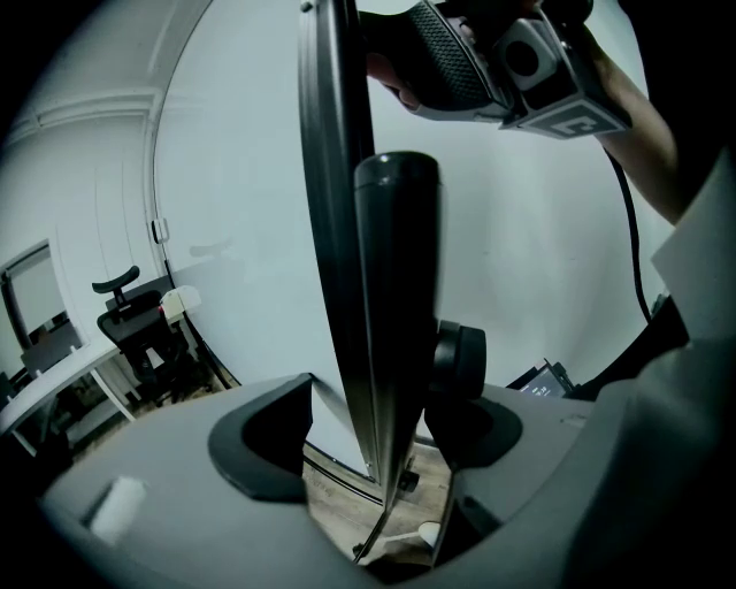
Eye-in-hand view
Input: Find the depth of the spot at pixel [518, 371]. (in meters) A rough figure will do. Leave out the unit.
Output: 0.45
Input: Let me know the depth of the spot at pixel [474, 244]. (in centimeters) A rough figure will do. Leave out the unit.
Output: 40
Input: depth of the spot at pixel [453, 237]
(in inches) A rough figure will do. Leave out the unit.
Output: 17
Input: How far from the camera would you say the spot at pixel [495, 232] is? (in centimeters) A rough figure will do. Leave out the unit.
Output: 37
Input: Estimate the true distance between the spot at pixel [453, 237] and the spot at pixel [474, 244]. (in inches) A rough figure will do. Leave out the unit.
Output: 2
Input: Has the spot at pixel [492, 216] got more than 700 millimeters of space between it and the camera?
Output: nope
